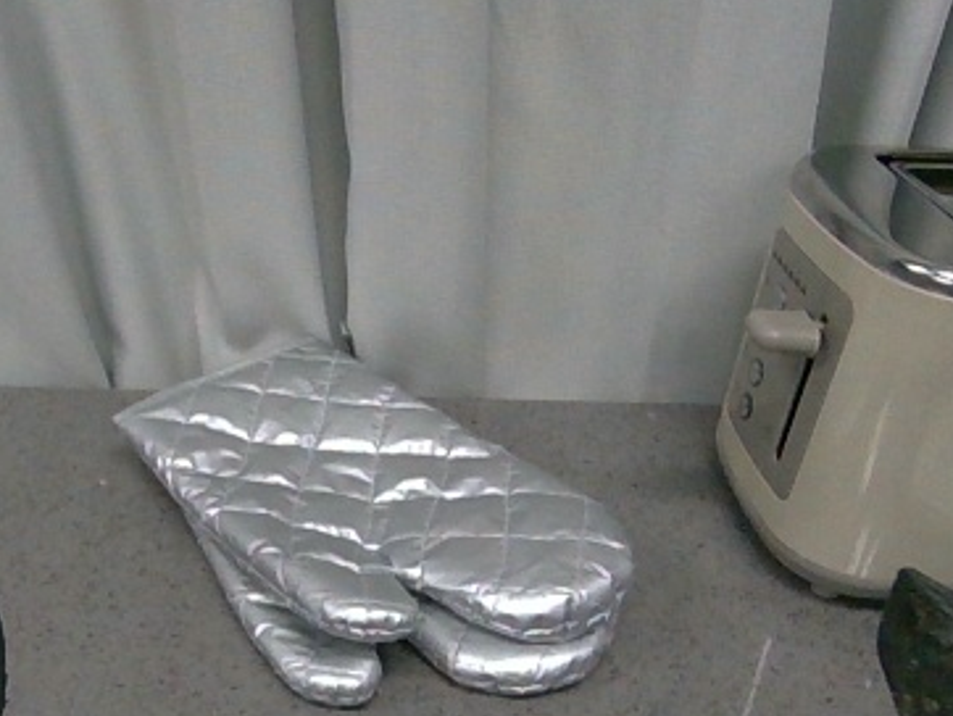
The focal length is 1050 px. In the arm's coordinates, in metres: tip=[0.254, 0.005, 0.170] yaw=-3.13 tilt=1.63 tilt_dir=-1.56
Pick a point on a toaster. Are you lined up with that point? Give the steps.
Toaster: at (949, 401)
Going straight down, the gripper lands: below the picture
Offset right in the picture ~ 0.257 m
Offset up in the picture ~ 0.314 m
Picture right, in the arm's axes = (cos(yaw), sin(yaw)) = (cos(-3.13), sin(-3.13)) = (-1.000, -0.012)
Picture up, in the arm's axes = (-sin(yaw), cos(yaw)) = (0.012, -1.000)
Move = offset right * picture right + offset up * picture up = 0.257 * (-1.000, -0.012) + 0.314 * (0.012, -1.000) = (-0.253, -0.317) m
Goal = tip + move = (0.254, 0.005) + (-0.253, -0.317) = (0.001, -0.312) m
Length of the move = sqrt((-0.253)**2 + (-0.317)**2) = 0.406 m
Lined up (within 0.02 m)? 0.406 >= 0.02, so no
